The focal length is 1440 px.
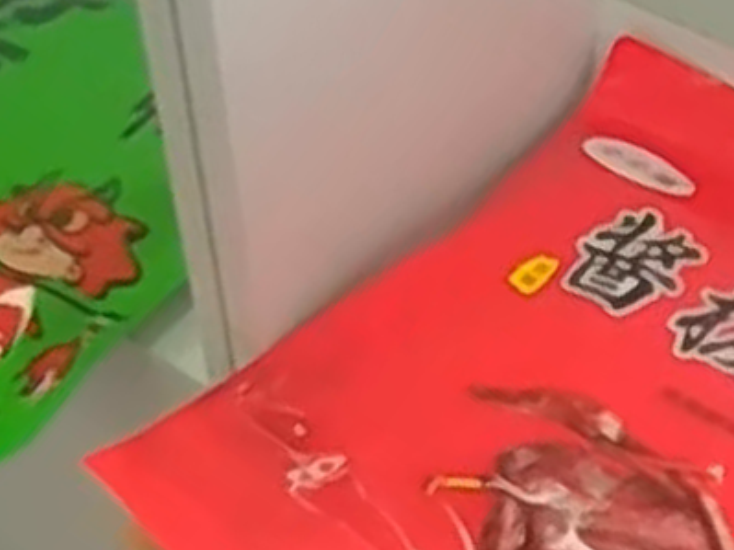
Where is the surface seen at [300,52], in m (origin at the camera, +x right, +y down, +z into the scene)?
(-0.028, -0.095, 0.626)

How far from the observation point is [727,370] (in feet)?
2.27

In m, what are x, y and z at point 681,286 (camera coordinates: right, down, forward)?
(0.159, 0.006, 0.723)

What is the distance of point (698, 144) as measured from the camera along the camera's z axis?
80.7cm

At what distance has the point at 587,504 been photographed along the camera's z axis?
2.017 feet

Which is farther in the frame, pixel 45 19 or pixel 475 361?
pixel 45 19

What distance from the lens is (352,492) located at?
0.63m

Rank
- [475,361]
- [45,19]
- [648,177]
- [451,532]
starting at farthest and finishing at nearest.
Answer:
[45,19] > [648,177] > [475,361] > [451,532]

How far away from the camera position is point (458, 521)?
0.62 meters

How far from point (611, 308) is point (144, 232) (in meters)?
0.27

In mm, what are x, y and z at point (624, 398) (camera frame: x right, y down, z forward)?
(122, 58, 672)

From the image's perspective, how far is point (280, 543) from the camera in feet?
2.03

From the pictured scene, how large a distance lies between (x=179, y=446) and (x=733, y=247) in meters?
0.31

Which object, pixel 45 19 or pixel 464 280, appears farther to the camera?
pixel 45 19

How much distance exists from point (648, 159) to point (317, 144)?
227mm

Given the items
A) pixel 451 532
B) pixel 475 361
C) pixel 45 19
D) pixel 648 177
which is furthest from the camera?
pixel 45 19

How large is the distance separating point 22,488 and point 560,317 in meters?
0.54

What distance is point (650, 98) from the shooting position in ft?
2.70

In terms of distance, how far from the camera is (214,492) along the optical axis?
0.64m

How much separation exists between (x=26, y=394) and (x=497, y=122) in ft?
0.93

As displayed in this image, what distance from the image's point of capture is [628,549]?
0.60 meters

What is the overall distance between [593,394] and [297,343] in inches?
5.78

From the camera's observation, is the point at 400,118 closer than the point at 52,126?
Yes
